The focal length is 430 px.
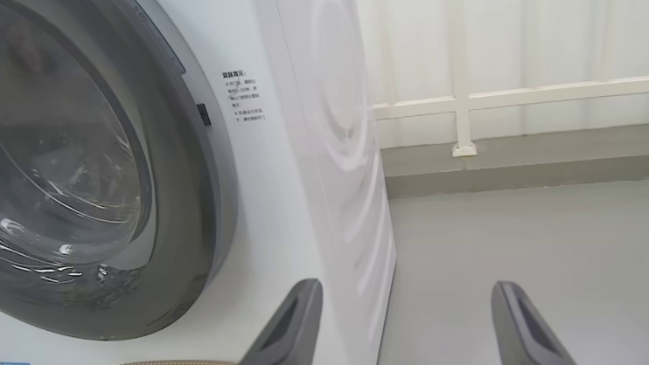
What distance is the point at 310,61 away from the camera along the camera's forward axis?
0.52m

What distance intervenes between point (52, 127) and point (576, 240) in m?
0.95

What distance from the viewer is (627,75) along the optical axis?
117.0 cm

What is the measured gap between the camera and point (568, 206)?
1.04 metres

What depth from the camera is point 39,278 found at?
577 mm

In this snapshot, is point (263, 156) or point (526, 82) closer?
point (263, 156)

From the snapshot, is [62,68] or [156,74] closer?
[156,74]

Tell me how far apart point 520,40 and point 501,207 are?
0.49 meters

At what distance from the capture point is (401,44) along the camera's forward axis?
131.7 centimetres

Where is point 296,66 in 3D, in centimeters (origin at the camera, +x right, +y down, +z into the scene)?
(-2.7, -11.6, 47.4)

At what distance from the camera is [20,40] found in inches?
19.00

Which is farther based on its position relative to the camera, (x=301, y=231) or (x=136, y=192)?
(x=136, y=192)

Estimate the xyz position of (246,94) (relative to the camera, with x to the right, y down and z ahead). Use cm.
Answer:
(-7.1, -7.9, 43.5)

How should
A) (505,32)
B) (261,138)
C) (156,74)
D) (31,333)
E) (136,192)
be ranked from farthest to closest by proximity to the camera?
(505,32) → (31,333) → (136,192) → (261,138) → (156,74)

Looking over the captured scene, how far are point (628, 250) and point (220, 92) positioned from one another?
858mm

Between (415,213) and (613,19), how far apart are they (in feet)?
2.43

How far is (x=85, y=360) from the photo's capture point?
67.0 cm

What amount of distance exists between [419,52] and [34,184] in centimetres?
103.0

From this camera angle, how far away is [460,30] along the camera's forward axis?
119.9cm

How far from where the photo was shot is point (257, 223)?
49.0cm

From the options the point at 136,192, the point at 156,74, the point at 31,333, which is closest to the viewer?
the point at 156,74

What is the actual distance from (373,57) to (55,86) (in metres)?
0.97

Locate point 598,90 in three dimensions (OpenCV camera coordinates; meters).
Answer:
(0.782, -0.273, 1.183)
